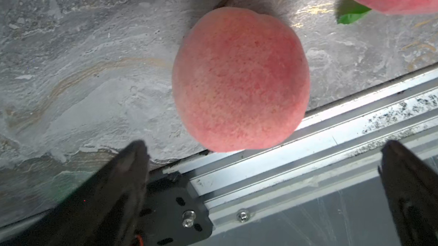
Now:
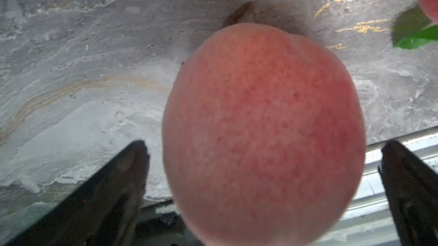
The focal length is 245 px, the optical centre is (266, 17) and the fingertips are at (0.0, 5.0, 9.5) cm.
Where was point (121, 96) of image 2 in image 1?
[135, 73]
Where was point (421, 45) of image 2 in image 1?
[356, 20]
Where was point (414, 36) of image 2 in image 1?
[348, 12]
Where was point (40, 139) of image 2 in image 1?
[69, 113]
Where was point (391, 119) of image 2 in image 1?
[343, 80]
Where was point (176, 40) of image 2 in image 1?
[177, 26]
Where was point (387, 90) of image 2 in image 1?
[337, 57]
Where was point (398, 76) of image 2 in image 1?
[344, 45]
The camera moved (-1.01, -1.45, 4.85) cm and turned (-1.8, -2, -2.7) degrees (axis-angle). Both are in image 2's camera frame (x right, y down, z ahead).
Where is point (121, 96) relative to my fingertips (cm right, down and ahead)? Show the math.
Same point in image 1: (135, 73)
Lens distortion: small
Without the rotation = (135, 73) rotated by (1.8, 2, 2.7) degrees = (144, 58)
Parallax in y = 58 - 96 = -38 px
Pixels from centre = 58 - 17 = 41 px
Depth = (focal length * move down - pixels from centre * move ahead) / parallax = (245 * (-1.45) - 41 * 4.85) / (-38) = (-355.25 - 198.85) / (-38) = -554.1 / (-38) = 14.6 cm
Right of the camera ~ -8.6 cm
Down from the camera ~ 4.4 cm
From the fingertips = (right, down, depth) - fingertips = (-8.6, 4.4, 14.6) - (0.0, 5.0, 9.5) = (-8.6, -0.6, 5.1) cm
Is that point where the fingertips would close? no
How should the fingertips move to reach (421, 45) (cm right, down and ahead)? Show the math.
Same point in image 1: (356, 20)
Lens distortion: small
Without the rotation = (356, 20) rotated by (1.8, 2, 2.7) degrees = (366, 17)
Parallax in x = 366 - 421 = -55 px
Pixels from centre = 366 - 266 = 100 px
Depth = (focal length * move right - pixels from centre * move ahead) / parallax = (245 * (-1.01) - 100 * 4.85) / (-55) = (-247.45 - 485) / (-55) = -732.45 / (-55) = 13.3 cm
Right of the camera = (x - centre x) * depth / focal length = (421 - 266) * 13.3 / 245 = 8.4 cm
Down from the camera = (y - centre y) * depth / focal length = (45 - 17) * 13.3 / 245 = 1.5 cm
From the fingertips = (right, down, depth) - fingertips = (8.4, 1.5, 13.3) - (0.0, 5.0, 9.5) = (8.4, -3.5, 3.8) cm
Is that point where the fingertips would close? no
